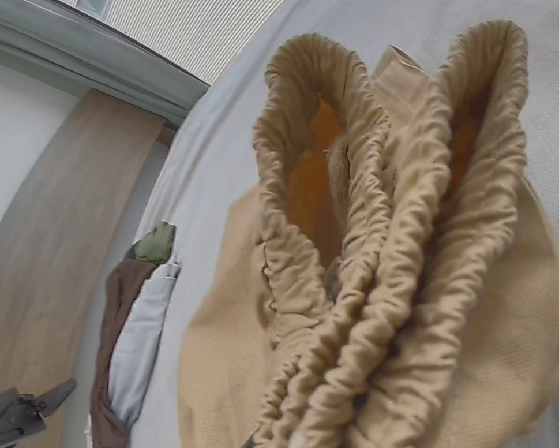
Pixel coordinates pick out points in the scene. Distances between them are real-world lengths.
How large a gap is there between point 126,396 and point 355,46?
1.854 ft

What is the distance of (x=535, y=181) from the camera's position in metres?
0.092

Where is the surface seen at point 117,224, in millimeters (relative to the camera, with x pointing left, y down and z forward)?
(609, -10, 1066)

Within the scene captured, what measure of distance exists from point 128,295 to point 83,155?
2.863 ft

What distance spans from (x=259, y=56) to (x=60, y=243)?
2.858 ft

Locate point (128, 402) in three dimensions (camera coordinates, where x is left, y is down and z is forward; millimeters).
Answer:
(246, 269, 394)

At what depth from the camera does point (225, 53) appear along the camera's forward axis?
1.210 meters

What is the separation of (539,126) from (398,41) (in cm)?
15.8

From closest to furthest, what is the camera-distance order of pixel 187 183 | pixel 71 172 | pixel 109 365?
1. pixel 109 365
2. pixel 187 183
3. pixel 71 172

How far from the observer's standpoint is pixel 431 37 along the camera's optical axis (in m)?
0.182

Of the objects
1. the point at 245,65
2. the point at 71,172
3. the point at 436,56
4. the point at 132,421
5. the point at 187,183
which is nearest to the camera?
the point at 436,56

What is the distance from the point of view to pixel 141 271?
21.21 inches

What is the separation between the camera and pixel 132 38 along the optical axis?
3.870ft

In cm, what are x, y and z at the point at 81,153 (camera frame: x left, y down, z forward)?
(80.3, -30.2, 110.5)

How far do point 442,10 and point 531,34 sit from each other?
0.097 meters

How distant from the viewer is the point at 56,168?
1.020 meters

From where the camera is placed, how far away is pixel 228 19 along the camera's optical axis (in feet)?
3.592

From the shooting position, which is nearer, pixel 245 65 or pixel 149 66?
pixel 245 65

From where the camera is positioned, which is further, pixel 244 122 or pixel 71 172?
pixel 71 172

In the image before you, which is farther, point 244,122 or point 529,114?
point 244,122

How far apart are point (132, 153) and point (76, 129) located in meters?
0.268

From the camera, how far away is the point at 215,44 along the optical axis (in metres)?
1.180

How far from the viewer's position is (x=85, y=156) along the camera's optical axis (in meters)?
1.113
